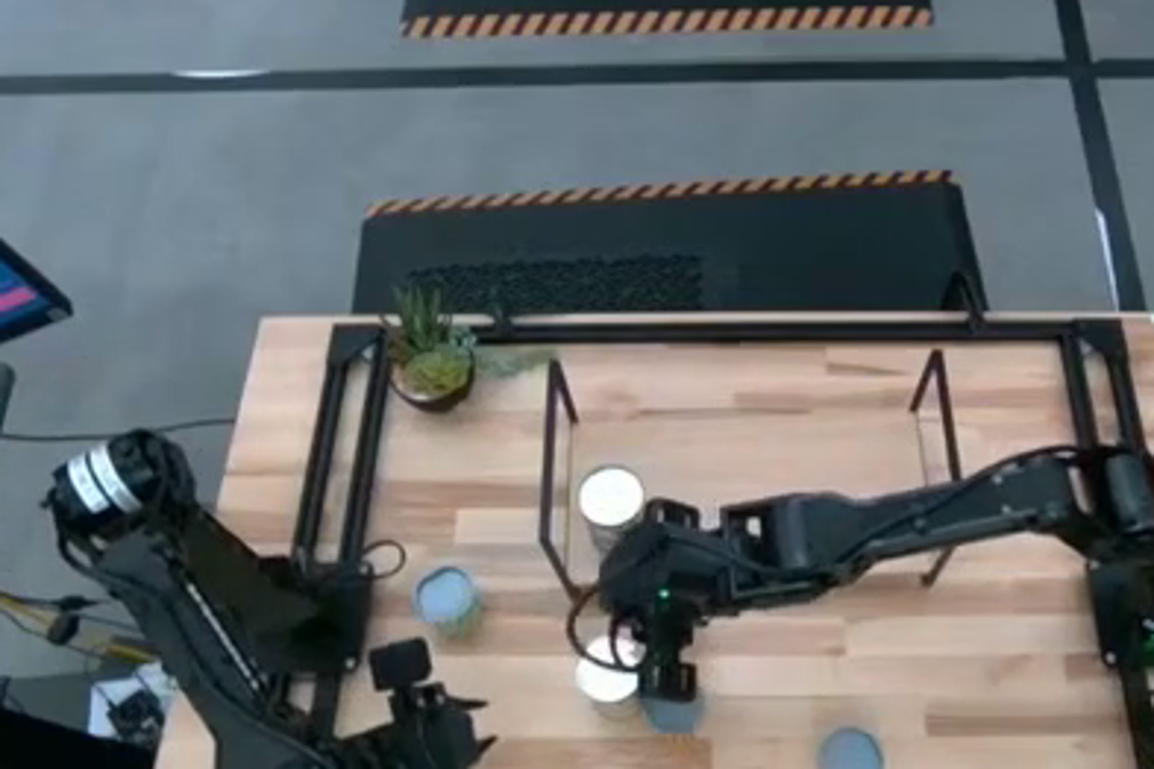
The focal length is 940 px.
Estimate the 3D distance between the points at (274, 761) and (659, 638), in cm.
31.2
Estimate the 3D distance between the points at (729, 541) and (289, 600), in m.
0.45
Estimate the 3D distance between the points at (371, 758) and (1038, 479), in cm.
56.6
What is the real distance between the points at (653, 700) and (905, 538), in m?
0.26
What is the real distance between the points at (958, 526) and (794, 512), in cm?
12.1
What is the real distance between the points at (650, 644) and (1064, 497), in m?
0.37
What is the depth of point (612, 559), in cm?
78.2
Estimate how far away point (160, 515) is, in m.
0.65
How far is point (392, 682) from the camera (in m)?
0.82
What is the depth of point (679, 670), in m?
0.81
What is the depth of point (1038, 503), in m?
0.66
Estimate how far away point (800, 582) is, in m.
0.70
